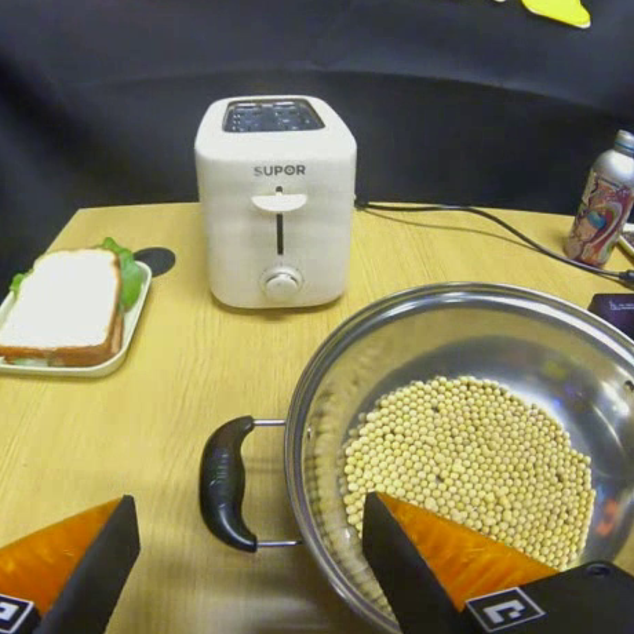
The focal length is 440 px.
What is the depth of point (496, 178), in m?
0.58
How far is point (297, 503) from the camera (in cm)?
17.1
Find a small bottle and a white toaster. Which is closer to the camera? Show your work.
Small bottle: pixel (614, 181), depth ≈ 33.6 cm
White toaster: pixel (270, 139), depth ≈ 29.4 cm
Comparison: 29.4 < 33.6
Answer: white toaster
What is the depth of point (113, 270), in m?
0.36
